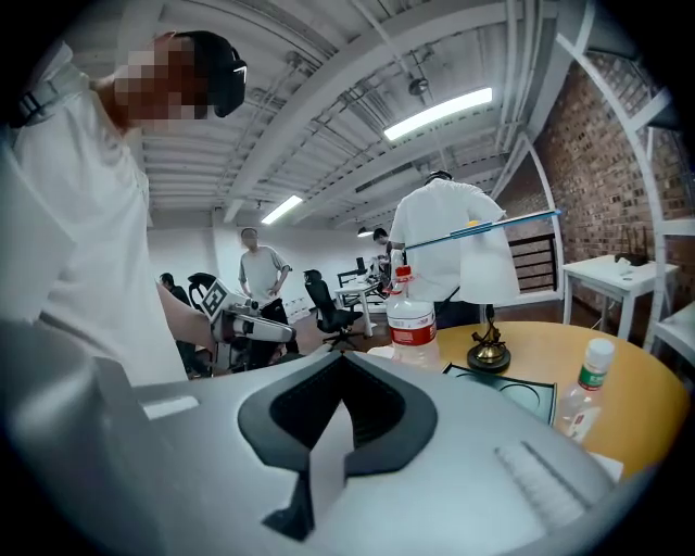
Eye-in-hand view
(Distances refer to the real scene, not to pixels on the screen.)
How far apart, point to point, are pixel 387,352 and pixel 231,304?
0.413 meters.
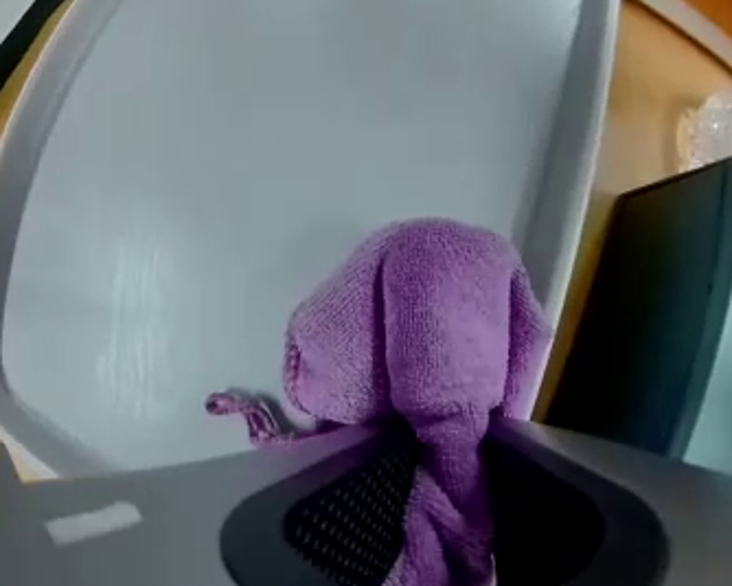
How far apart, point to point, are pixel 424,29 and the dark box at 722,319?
0.172 meters.
